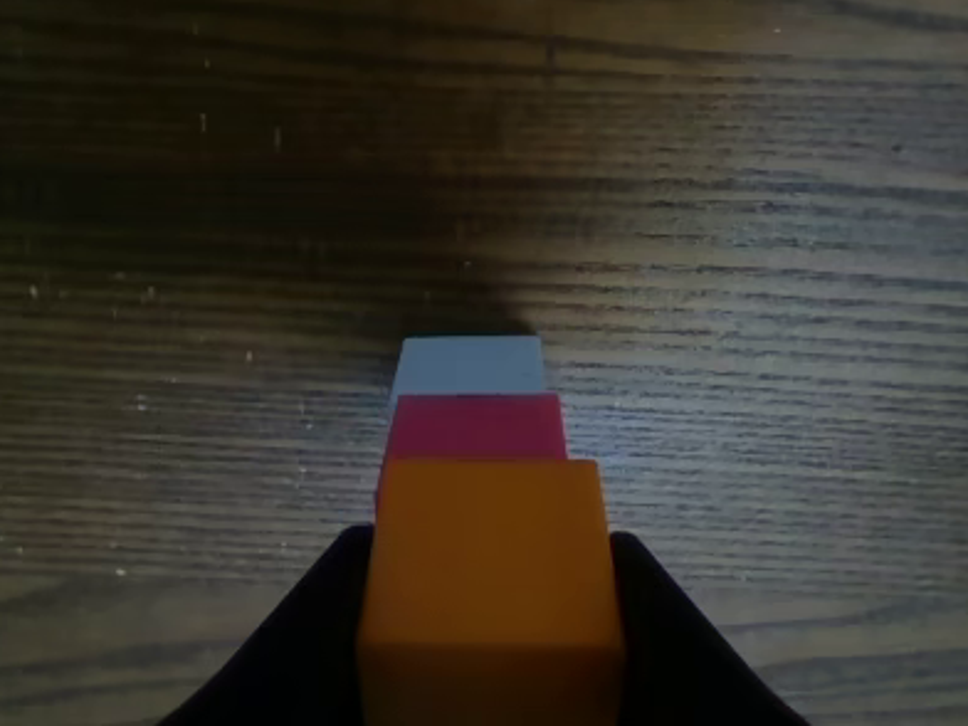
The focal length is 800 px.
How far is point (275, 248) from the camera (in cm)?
14.7
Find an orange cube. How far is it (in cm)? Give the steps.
Location: (487, 623)
Opposite edges: (366, 592), (613, 592)
Size in the image = 613 − 366 = 247 px
Real size ≈ 2.5 cm
Depth = focal length × real size / size in the image = 800 × 2.5 / 247 = 8.1 cm
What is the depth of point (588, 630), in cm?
7.7
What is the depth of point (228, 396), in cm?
15.7
